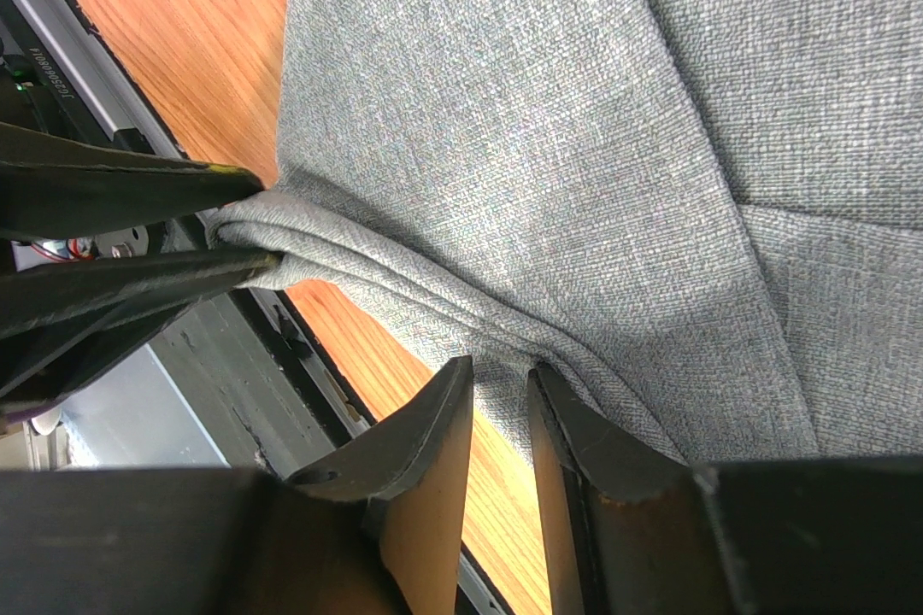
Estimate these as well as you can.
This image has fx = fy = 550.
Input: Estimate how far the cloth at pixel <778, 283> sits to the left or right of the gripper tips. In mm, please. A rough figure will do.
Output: right 52
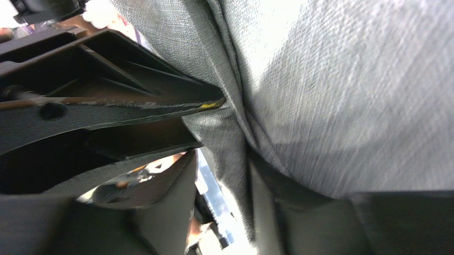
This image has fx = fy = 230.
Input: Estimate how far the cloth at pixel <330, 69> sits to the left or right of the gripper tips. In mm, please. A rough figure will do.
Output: right 33
